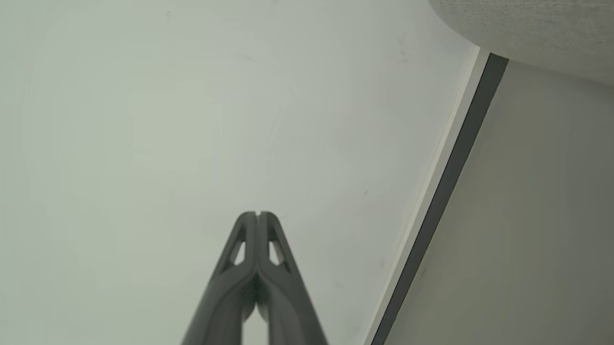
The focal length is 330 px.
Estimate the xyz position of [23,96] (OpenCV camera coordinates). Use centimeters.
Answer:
(-49.0, -13.6, 51.8)

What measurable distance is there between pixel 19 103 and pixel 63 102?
0.250 feet

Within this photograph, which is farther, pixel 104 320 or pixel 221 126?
pixel 104 320

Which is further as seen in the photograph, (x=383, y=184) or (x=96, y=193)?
(x=383, y=184)

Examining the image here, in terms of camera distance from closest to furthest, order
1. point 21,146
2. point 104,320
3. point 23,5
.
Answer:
point 23,5 < point 21,146 < point 104,320

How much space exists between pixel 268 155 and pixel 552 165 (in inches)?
18.50

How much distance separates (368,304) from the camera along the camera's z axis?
0.901 m

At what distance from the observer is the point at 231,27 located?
54.7cm

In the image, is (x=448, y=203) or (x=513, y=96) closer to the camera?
(x=513, y=96)

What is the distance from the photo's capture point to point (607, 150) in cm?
48.7

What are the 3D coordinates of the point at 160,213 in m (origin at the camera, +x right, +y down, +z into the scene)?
(-0.312, 0.087, 0.667)

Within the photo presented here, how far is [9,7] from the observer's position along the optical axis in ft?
1.519

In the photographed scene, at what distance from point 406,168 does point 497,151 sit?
163 millimetres

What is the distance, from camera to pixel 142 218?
0.663 meters

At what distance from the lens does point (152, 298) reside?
763 mm

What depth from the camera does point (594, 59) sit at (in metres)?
0.232

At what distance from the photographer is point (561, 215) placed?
1.771 feet

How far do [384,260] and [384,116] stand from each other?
0.368 metres

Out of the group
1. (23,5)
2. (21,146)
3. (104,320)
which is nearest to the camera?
(23,5)

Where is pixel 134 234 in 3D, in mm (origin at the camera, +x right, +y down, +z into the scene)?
(-378, 134, 677)

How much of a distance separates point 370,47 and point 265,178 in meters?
0.306

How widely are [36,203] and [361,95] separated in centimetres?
68.1

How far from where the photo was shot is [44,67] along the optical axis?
509mm
